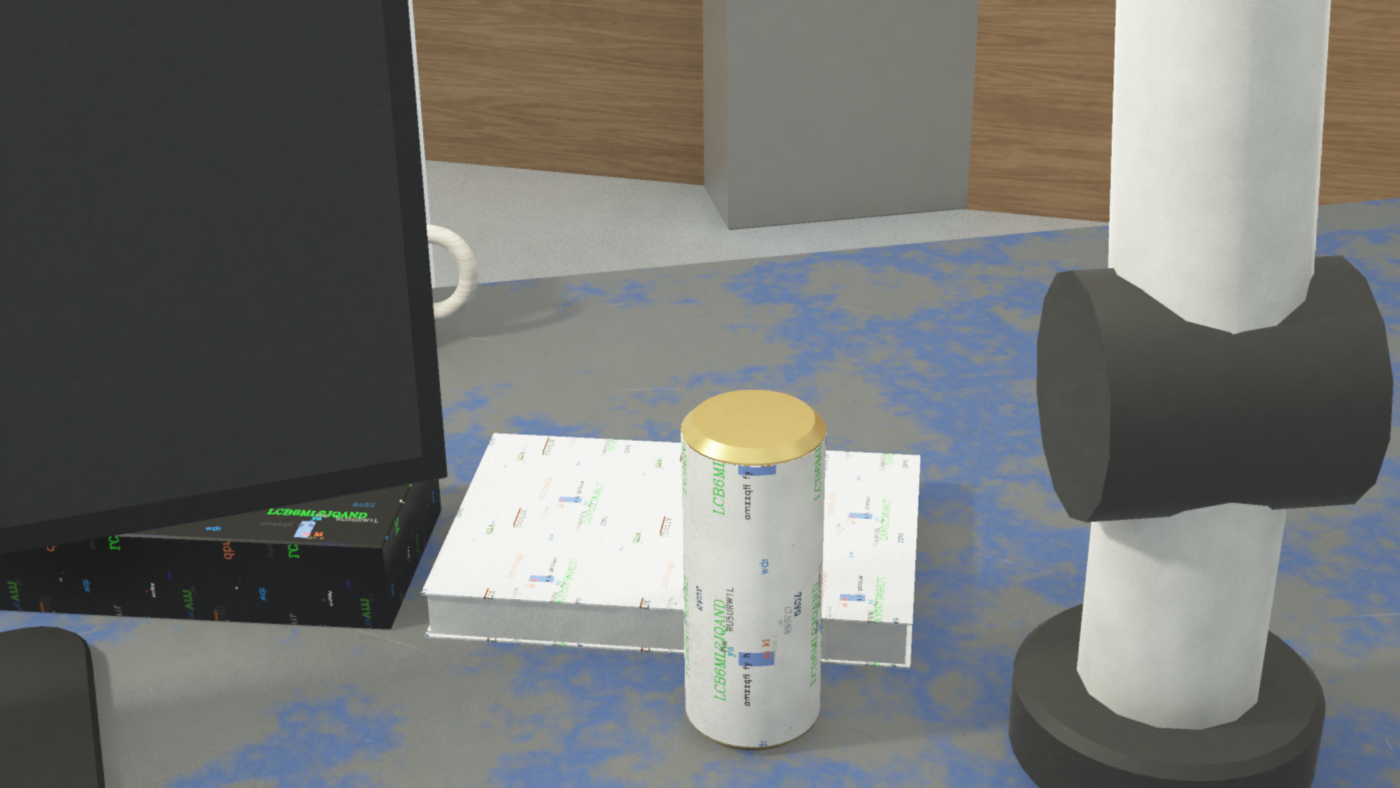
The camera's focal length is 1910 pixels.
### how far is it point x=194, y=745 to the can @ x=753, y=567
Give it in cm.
around 23.4 centimeters

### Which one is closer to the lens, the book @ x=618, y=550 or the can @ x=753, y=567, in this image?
the can

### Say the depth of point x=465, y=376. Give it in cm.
around 102.2 centimeters

